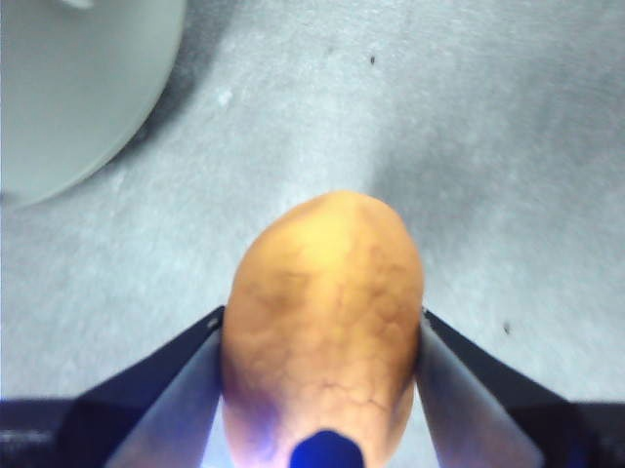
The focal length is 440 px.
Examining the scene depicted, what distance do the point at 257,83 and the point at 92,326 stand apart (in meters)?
0.178

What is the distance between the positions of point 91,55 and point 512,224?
21.7cm

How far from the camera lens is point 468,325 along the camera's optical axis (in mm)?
244

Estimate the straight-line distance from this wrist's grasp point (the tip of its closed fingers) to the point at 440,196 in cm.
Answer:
13.8

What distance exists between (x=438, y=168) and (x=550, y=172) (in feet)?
0.191

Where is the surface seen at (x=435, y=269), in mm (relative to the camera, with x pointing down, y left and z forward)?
(21, -64, 246)

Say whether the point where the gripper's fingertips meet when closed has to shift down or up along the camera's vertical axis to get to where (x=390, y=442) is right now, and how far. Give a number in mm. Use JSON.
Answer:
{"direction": "down", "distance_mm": 20}

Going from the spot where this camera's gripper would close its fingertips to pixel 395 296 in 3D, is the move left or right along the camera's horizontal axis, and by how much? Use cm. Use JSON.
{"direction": "right", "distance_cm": 1.9}

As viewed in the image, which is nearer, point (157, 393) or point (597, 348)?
point (157, 393)

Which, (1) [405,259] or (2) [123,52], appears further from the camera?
(2) [123,52]

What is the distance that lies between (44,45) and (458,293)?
22.0 centimetres

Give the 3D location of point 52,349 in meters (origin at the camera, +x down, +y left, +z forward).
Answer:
(0.073, 0.166, 0.275)

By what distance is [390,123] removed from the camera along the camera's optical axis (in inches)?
9.73

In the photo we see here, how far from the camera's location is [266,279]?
4.08 inches

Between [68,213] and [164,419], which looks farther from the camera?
[68,213]

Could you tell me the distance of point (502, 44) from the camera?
0.239m

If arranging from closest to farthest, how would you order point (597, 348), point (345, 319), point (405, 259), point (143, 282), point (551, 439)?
point (551, 439)
point (345, 319)
point (405, 259)
point (597, 348)
point (143, 282)

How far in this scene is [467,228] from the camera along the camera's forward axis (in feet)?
0.799

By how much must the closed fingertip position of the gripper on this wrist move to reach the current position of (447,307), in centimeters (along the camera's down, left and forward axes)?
(1.6, -7.1, 11.2)

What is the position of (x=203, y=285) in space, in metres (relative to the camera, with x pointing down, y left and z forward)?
(0.031, 0.070, 0.262)

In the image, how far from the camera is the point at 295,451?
85 mm

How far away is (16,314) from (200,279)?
0.123m

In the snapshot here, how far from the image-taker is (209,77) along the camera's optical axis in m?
0.259

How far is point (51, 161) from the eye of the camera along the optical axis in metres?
0.204

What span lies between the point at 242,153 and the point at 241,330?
0.171 metres

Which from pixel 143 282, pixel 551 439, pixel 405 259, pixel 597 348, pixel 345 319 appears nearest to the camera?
pixel 551 439

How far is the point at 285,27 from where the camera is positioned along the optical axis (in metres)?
0.253
